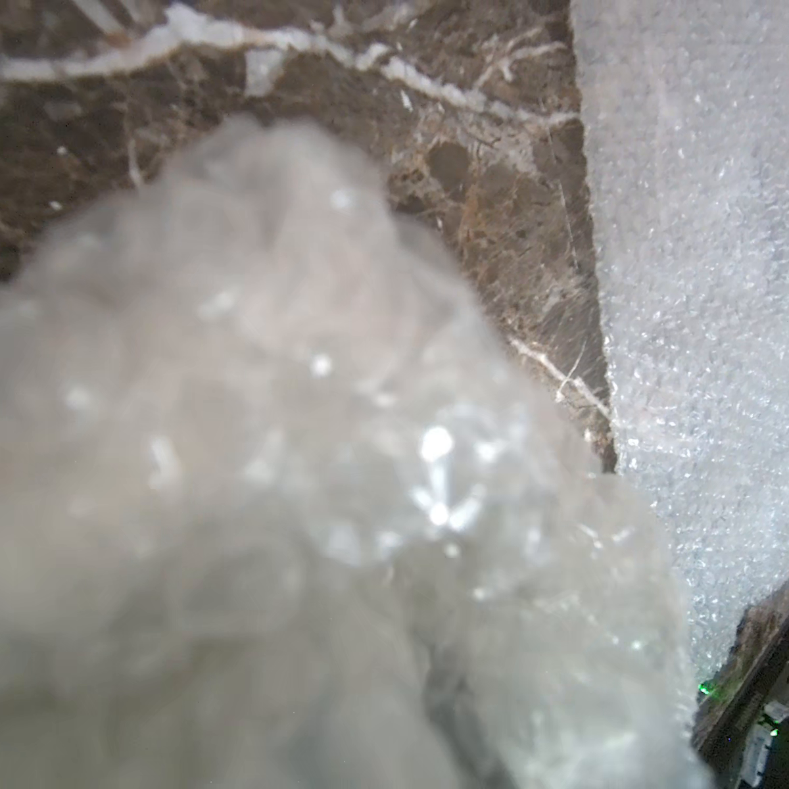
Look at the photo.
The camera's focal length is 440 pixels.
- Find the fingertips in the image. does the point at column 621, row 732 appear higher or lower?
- lower
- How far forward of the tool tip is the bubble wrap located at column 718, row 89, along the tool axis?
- 18.2 cm
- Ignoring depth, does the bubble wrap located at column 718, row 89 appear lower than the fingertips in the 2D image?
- no
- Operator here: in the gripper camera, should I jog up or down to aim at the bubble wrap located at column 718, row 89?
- up
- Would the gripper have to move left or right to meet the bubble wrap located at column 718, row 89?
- right
